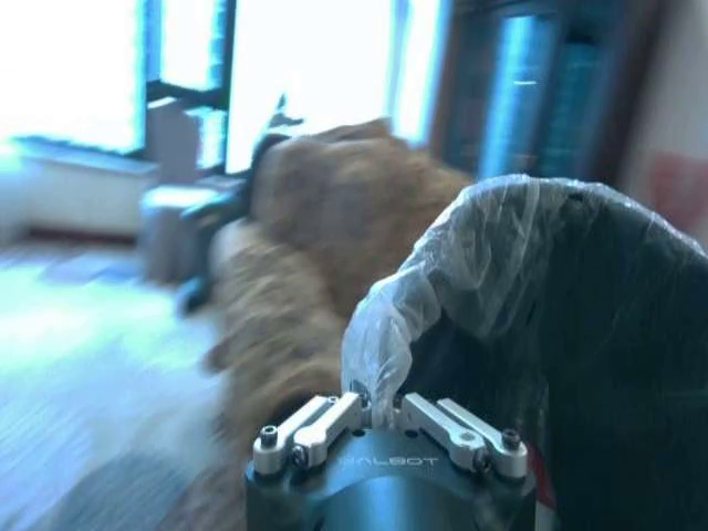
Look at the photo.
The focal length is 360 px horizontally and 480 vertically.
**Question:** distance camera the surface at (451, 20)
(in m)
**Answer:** About 3.285 m.

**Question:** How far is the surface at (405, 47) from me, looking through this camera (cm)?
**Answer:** About 328.8 cm.

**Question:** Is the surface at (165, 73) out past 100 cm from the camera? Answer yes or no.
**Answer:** Yes.

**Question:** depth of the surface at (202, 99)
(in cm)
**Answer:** About 252.1 cm.

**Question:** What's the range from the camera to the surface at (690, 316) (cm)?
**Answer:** About 21.0 cm.

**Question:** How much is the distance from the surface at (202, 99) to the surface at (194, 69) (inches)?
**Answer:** About 7.3 in.

